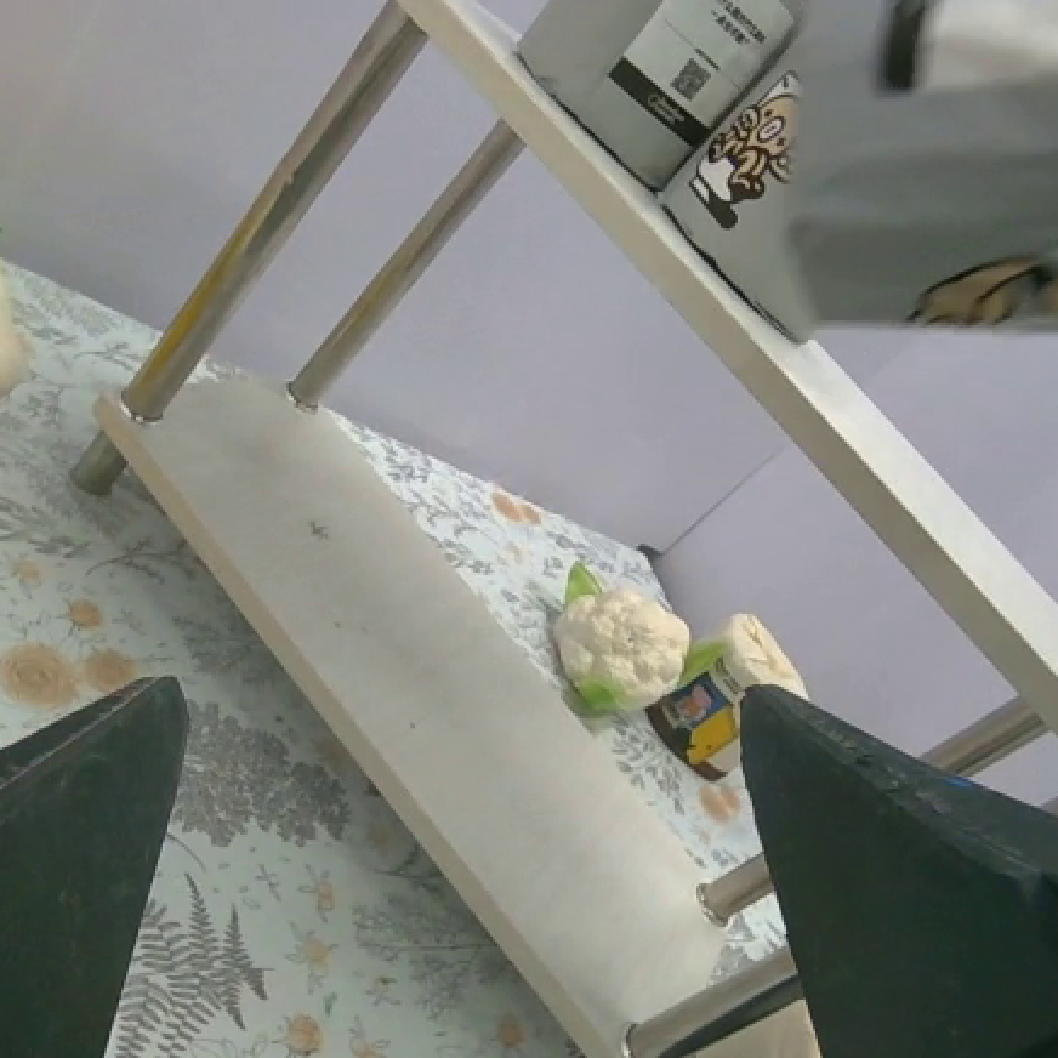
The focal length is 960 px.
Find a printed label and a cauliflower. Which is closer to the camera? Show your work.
Printed label: pixel (695, 59), depth ~ 42.7 cm
Cauliflower: pixel (619, 641), depth ~ 81.1 cm
Compare the depths: 42.7 < 81.1
Closer to the camera: printed label
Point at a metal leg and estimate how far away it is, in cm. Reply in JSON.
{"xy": [394, 42], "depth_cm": 43.2}
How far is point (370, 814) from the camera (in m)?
0.574
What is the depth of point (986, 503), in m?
0.926
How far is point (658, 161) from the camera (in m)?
0.459
